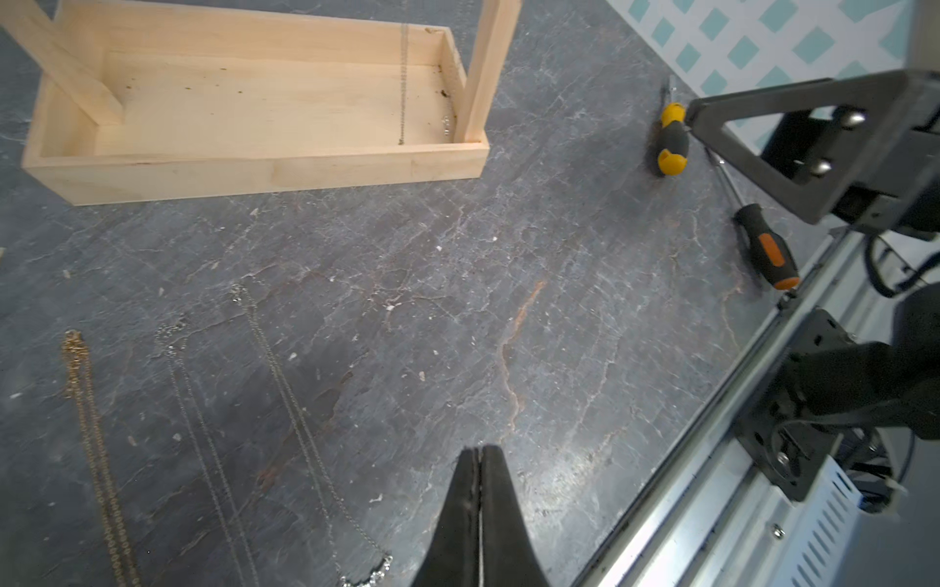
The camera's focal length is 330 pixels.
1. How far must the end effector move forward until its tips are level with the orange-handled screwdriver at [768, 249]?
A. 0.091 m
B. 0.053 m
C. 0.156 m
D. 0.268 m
D
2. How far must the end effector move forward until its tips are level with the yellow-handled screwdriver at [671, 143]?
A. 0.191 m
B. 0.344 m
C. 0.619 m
B
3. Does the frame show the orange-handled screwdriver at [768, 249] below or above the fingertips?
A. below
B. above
B
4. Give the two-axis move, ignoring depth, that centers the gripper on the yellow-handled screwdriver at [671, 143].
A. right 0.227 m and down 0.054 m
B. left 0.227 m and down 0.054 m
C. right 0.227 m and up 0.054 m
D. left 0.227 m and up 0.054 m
C
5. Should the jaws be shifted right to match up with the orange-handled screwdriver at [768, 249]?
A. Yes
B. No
A
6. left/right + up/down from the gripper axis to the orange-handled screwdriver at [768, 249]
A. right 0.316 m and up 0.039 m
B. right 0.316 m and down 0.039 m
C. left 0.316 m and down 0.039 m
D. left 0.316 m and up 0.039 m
B
